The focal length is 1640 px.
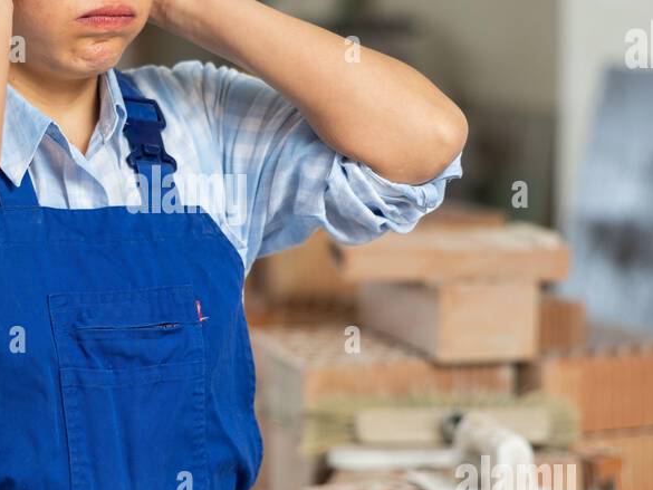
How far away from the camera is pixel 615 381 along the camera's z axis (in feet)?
10.1

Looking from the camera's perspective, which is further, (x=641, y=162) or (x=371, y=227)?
(x=641, y=162)

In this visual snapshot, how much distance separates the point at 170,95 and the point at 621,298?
3.40 metres

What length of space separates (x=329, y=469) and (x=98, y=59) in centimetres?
127

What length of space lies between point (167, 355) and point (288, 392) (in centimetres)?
123

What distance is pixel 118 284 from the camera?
5.48 ft

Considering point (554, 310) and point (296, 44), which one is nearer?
point (296, 44)

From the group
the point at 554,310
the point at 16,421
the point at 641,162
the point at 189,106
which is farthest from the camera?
the point at 641,162

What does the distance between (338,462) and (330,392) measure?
0.56 ft

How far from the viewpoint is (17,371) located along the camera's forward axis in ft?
5.28

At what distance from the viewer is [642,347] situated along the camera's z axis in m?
3.19

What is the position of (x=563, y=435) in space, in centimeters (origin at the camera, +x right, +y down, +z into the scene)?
(40, 33, 284)

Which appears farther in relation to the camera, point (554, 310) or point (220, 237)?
point (554, 310)

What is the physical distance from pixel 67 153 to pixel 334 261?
161cm

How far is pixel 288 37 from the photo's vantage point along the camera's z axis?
1787 mm

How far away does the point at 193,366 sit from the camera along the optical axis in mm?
1710

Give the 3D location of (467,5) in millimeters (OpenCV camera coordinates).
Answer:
(591, -1014, 7015)

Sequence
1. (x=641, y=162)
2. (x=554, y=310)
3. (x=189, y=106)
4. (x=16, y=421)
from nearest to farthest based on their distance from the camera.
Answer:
1. (x=16, y=421)
2. (x=189, y=106)
3. (x=554, y=310)
4. (x=641, y=162)

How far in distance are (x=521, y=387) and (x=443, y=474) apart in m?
0.44

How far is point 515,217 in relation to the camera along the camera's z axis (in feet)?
21.2

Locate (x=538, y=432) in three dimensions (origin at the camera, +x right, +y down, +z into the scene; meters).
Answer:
(0.36, 0.32, 2.82)

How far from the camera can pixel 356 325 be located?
130 inches

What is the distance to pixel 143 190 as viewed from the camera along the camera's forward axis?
70.8 inches
